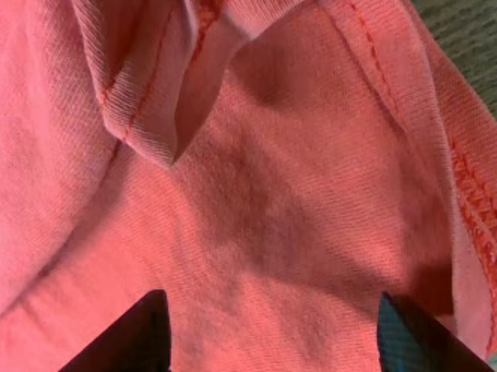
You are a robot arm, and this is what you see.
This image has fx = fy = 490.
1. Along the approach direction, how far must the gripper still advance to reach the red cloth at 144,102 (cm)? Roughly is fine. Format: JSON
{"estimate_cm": 2}
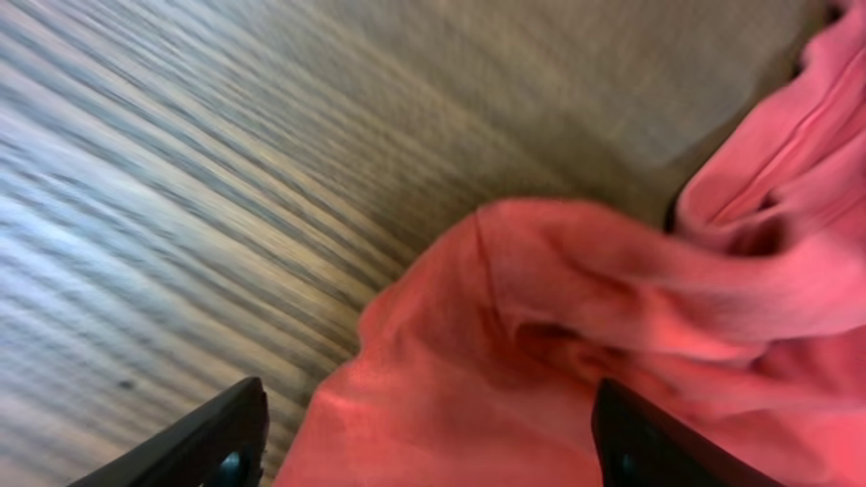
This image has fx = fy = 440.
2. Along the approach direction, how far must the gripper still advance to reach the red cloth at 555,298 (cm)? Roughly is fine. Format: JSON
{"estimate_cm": 3}
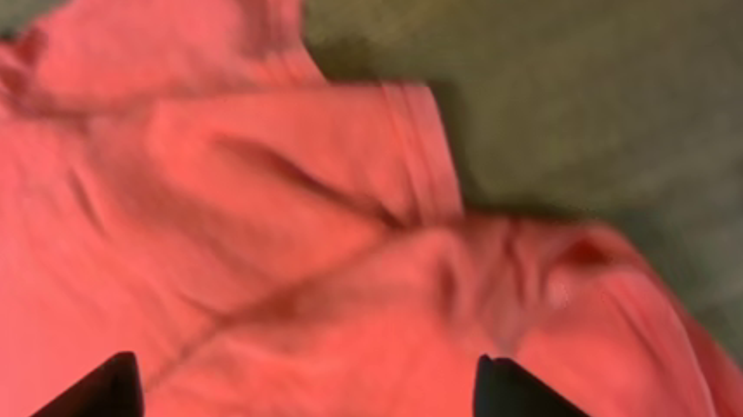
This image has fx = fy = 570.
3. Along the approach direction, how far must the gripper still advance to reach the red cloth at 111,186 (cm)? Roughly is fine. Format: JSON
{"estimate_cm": 15}
